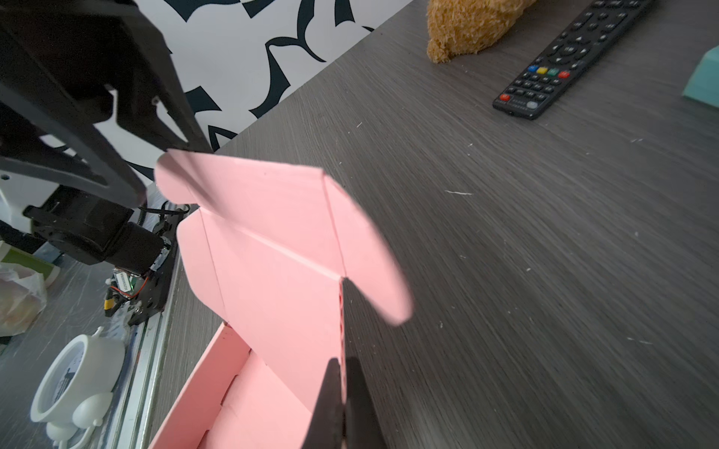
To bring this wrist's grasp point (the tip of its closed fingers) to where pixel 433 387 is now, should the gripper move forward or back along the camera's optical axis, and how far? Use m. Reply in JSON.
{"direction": "forward", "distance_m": 0.072}

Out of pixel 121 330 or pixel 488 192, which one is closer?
pixel 488 192

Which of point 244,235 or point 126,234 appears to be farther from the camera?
point 126,234

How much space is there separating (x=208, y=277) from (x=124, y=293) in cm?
29.3

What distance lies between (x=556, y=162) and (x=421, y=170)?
0.363 feet

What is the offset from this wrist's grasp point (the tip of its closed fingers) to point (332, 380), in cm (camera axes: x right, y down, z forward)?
(-0.2, -0.5, -1.5)

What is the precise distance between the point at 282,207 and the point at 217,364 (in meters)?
0.20

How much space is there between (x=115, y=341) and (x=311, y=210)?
41.0 cm

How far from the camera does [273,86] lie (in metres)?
0.59

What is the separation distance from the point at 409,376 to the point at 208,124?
65.6 centimetres

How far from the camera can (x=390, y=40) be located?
0.45 meters

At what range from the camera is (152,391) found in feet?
0.93

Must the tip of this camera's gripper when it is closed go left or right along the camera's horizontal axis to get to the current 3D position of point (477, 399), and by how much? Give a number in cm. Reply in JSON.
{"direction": "right", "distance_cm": 8.3}

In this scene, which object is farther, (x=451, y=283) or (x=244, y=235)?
(x=451, y=283)

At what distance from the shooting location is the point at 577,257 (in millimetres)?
166

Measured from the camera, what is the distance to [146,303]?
0.36m

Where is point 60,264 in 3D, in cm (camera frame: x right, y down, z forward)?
(-73.6, 9.2, 65.4)

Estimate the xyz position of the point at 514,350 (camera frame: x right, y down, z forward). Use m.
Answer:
(0.108, 0.072, 0.157)

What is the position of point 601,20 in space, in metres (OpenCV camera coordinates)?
(0.238, -0.178, 0.232)

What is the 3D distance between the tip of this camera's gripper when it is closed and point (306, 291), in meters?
0.03

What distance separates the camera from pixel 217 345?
22.0 cm

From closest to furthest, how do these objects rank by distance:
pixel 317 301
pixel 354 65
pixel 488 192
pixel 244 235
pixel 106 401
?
pixel 317 301, pixel 244 235, pixel 488 192, pixel 106 401, pixel 354 65

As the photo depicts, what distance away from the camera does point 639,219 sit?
0.16 m

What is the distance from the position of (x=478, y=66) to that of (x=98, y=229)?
0.51 meters

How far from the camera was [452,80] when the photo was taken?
0.32 meters

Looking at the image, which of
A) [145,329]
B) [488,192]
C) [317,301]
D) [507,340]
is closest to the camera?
[317,301]

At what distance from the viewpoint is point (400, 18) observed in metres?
0.48
